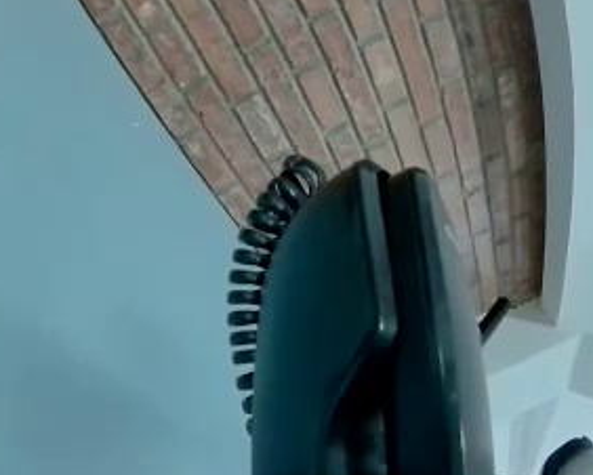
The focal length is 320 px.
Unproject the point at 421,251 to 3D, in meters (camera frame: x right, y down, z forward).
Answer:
(0.035, 0.003, 0.086)

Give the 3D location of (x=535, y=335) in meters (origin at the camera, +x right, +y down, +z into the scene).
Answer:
(0.697, 0.258, 0.732)

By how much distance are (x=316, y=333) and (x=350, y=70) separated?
558 mm

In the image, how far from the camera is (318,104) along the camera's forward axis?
570 mm

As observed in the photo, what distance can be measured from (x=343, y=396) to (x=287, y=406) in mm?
20

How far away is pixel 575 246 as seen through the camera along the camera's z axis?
56.4 centimetres

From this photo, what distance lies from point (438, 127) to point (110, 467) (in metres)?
0.690

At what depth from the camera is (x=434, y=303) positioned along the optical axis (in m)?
0.076

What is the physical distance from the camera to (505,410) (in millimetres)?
821

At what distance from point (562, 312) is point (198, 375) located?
3.007 ft

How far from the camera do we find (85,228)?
1.024ft

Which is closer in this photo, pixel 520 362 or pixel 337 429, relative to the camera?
pixel 337 429

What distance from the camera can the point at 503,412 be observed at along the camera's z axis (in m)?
0.831

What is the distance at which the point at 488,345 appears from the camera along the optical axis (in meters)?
0.794

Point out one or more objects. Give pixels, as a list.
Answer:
- coiled cord (255, 286)
- handset (362, 404)

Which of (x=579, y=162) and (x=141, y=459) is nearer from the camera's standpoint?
(x=141, y=459)

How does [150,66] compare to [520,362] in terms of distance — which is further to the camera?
[520,362]

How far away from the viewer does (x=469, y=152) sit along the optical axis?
0.609 metres
